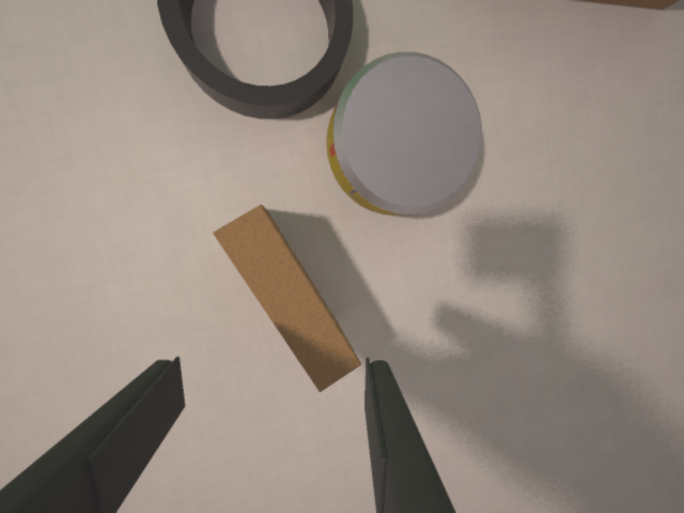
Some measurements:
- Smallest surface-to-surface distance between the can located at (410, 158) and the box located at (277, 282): 1.8 inches
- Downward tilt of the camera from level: 78°
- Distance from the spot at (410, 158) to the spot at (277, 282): 3.8 inches
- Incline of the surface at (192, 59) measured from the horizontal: 0°
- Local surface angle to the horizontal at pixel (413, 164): 0°
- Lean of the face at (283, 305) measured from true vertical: 90°
